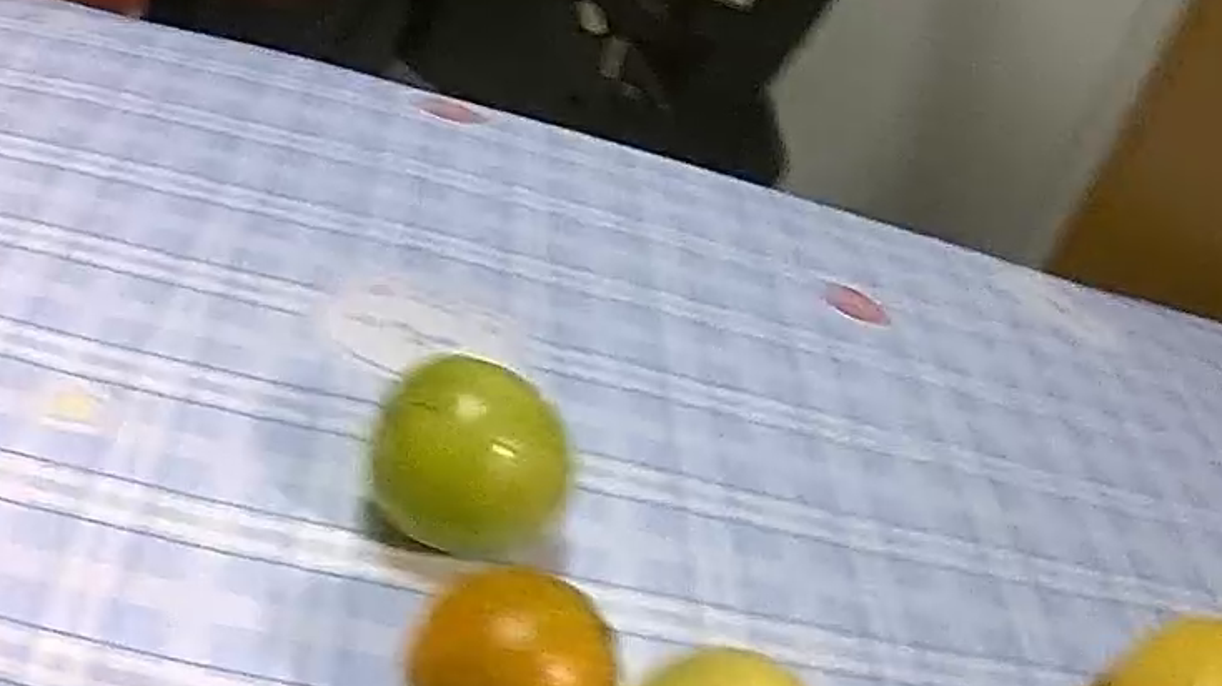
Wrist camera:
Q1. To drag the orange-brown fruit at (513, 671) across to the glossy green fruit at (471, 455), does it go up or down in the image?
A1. up

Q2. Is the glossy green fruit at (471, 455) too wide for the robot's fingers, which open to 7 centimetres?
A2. no

